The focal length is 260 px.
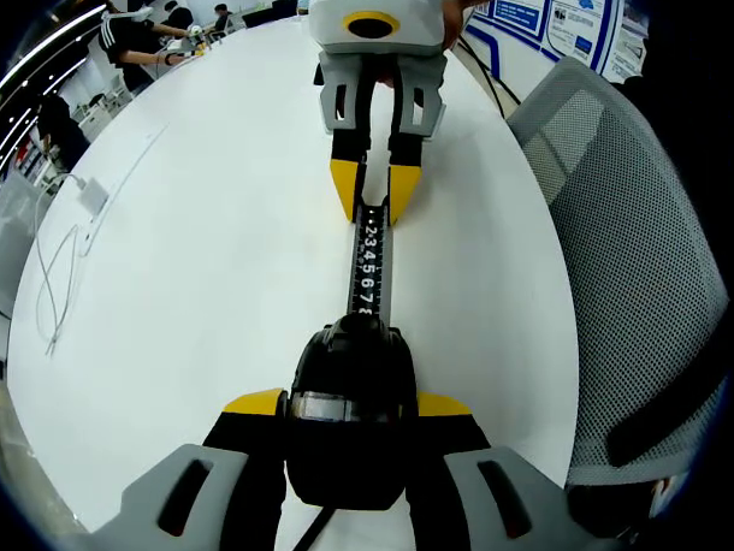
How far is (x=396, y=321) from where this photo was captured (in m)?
0.173

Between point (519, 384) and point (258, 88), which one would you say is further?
point (258, 88)

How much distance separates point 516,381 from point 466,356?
48 millimetres

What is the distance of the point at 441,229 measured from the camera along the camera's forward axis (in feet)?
0.660

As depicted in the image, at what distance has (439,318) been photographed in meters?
0.173

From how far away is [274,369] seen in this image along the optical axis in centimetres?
15.6

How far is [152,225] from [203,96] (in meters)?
0.362

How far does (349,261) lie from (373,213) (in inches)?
1.69

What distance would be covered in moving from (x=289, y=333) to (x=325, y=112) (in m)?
0.158

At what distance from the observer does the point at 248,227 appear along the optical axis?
202 millimetres

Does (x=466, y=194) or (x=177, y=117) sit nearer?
(x=466, y=194)

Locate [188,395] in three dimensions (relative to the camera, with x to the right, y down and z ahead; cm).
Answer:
(-13.4, 9.1, 14.2)

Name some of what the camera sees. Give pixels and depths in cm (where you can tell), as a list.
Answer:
- black tape measure case (350, 400): 7.2 cm
- grey mesh chair (634, 260)

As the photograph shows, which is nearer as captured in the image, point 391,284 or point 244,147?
point 391,284

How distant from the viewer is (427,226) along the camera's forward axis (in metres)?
0.202

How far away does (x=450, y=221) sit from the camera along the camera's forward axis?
0.670ft

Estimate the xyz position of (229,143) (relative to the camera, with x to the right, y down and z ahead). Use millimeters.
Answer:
(-174, -169, 259)

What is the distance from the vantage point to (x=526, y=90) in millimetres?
1676
